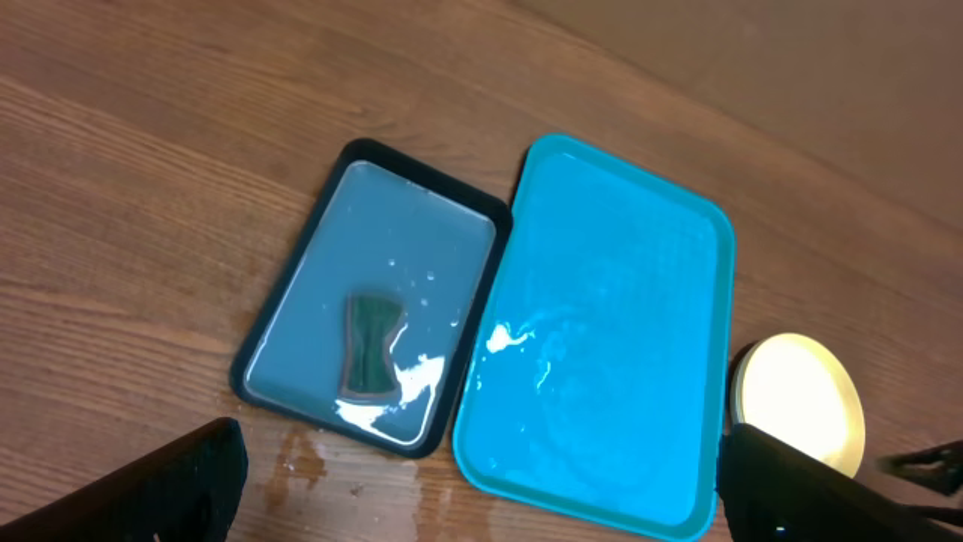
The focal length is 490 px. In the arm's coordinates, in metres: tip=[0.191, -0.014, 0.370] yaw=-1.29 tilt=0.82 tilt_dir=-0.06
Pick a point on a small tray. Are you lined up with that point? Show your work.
Small tray: at (352, 359)
Going straight down, the gripper lands at: (337, 430)
Offset right in the picture ≈ 0.008 m
Offset up in the picture ≈ 0.063 m
Picture right, in the arm's axes = (cos(yaw), sin(yaw)) = (cos(-1.29), sin(-1.29)) = (0.277, -0.961)
Picture up, in the arm's axes = (-sin(yaw), cos(yaw)) = (0.961, 0.277)
Move = offset right × picture right + offset up × picture up = 0.008 × (0.277, -0.961) + 0.063 × (0.961, 0.277) = (0.063, 0.010) m
Target = tip + move = (0.191, -0.014) + (0.063, 0.010) = (0.254, -0.004) m
Length of the move = √(0.063² + 0.010²) = 0.064 m
Lined up (within 0.02 m)? 0.064 ≥ 0.02, so no
